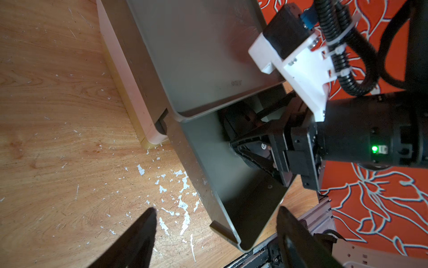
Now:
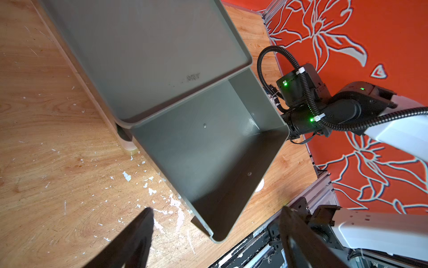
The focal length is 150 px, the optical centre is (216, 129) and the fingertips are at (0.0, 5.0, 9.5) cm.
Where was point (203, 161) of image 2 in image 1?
[226, 167]
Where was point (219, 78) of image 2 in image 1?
[258, 88]
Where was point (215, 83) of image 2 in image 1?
[255, 92]
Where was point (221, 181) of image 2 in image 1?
[240, 190]
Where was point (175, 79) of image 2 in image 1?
[221, 82]
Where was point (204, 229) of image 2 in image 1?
[231, 235]
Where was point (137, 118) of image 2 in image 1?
[190, 113]
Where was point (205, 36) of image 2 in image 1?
[248, 48]
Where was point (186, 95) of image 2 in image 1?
[231, 99]
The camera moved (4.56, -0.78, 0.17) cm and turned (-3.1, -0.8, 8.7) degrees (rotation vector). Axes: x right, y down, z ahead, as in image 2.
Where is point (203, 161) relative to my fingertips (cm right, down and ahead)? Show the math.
Same point in image 1: (226, 167)
Lens distortion: small
With the camera's turn undone = (226, 167) rotated by (3.1, 0.8, -8.7) degrees = (233, 156)
Disparity in x = 233 - 203 = 30 px
Pixels from centre = 233 - 216 = 17 px
Depth = (focal length · move right - pixels from centre · move ahead) / disparity = (150 · 4.56 - 17 · 0.17) / 30 = (684 - 2.89) / 30 = 681.11 / 30 = 22.7 cm
Right of the camera ≈ -1.9 cm
Down from the camera ≈ 4.5 cm
From the fingertips = (right, down, depth) - fingertips = (-1.9, 4.5, 22.7) - (0.0, 5.0, 9.5) = (-1.9, -0.5, 13.2) cm
Is that point where the fingertips would close? no
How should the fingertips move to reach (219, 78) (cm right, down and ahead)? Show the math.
Same point in image 1: (258, 88)
Lens distortion: small
With the camera's turn undone = (258, 88) rotated by (3.1, 0.8, -8.7) degrees = (254, 73)
Disparity in x = 254 - 219 = 35 px
Pixels from centre = 254 - 216 = 38 px
Depth = (focal length · move right - pixels from centre · move ahead) / disparity = (150 · 4.56 - 38 · 0.17) / 35 = (684 - 6.46) / 35 = 677.54 / 35 = 19.4 cm
Right of the camera ≈ 0.4 cm
Down from the camera ≈ -6.2 cm
From the fingertips = (right, down, depth) - fingertips = (0.4, -6.2, 19.4) - (0.0, 5.0, 9.5) = (0.4, -11.2, 9.9) cm
Is that point where the fingertips would close? no
